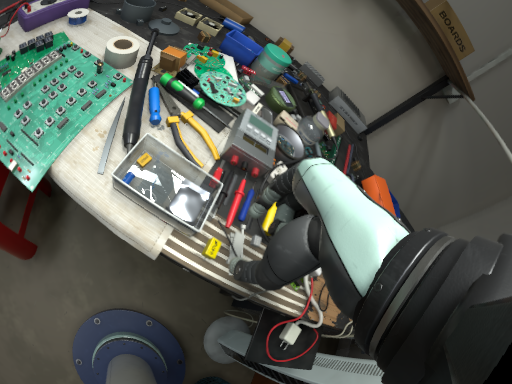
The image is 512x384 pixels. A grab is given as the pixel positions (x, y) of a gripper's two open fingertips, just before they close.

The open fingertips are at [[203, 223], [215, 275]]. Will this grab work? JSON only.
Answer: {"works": false, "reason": "blocked"}

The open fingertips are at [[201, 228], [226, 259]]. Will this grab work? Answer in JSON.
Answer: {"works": false, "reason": "blocked"}

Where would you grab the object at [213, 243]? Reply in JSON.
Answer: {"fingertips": [[201, 265], [216, 233]]}

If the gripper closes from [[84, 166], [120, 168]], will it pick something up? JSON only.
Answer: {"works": false, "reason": "slips"}

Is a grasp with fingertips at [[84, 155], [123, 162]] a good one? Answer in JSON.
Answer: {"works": false, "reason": "slips"}

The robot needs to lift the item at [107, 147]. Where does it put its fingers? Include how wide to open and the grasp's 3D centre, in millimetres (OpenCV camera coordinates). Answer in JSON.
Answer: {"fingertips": [[103, 129], [122, 133]], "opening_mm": 29, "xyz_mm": [-191, -81, 228]}

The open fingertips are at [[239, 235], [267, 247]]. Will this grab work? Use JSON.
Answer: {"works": true}

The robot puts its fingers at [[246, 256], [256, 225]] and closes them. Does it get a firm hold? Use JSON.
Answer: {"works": false, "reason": "blocked"}

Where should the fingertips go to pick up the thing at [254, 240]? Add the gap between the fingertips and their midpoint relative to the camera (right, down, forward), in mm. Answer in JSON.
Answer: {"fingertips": [[244, 237], [263, 246]], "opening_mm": 34, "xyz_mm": [-3, 71, 293]}

